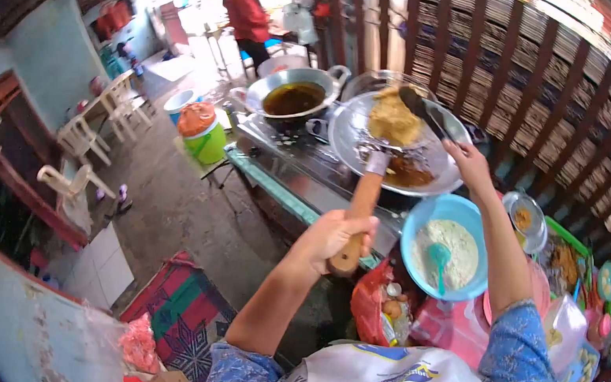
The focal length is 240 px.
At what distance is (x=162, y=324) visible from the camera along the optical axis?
1230 mm

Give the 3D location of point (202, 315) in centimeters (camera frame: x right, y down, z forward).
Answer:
(-64.1, 76.4, 125.6)

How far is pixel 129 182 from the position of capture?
2.074 metres

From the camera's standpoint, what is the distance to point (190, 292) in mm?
1350

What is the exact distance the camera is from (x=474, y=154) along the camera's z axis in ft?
1.088

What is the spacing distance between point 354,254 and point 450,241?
1.500ft

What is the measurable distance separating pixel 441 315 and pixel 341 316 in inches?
34.80

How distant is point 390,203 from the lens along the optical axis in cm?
67.7

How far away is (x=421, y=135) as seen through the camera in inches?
20.74

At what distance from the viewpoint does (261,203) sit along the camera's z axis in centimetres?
118.5

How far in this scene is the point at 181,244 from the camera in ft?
5.124

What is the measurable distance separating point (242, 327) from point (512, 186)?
1.386 meters

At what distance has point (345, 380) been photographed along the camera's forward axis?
210 millimetres

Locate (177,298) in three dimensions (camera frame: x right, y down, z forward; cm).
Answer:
(-84.2, 70.5, 132.1)

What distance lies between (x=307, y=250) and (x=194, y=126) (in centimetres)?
97.8

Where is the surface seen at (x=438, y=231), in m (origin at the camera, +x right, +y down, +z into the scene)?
(0.369, 0.116, 0.600)

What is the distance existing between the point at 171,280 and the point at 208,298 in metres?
0.324
